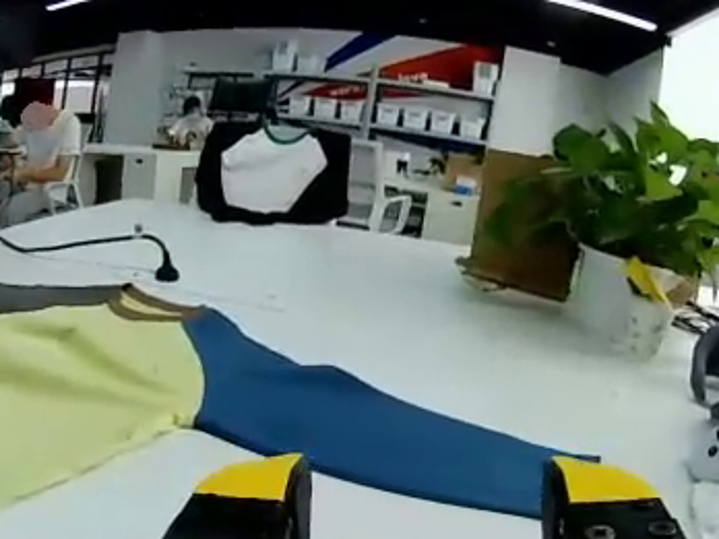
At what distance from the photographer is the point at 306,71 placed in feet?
16.608

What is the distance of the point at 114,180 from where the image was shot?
366.8 centimetres

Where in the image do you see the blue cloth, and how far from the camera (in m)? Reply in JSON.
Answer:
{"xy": [350, 422], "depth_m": 0.340}

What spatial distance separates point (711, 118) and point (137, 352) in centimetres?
358.0

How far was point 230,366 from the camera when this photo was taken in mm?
398

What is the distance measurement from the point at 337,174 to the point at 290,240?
330 millimetres

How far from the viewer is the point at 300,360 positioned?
0.441 m

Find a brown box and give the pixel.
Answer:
(515, 257)

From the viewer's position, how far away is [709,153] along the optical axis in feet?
1.317

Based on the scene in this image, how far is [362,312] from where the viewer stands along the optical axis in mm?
586

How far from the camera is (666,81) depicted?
2.997 meters

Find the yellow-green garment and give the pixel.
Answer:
[40,391]

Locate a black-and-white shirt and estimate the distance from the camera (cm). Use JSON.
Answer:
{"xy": [267, 174], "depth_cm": 122.1}

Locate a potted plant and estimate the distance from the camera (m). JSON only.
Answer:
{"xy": [629, 205], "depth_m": 0.490}

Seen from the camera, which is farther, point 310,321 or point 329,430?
point 310,321

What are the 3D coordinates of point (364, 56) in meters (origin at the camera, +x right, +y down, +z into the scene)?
(-0.007, -2.683, 5.065)

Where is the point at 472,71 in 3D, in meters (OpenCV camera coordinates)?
(1.286, -2.392, 4.724)

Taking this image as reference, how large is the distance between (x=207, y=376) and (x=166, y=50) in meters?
6.661

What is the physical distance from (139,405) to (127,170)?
358.0 centimetres

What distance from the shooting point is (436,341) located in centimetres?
52.4

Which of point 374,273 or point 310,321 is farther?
point 374,273

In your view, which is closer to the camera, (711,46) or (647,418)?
(647,418)
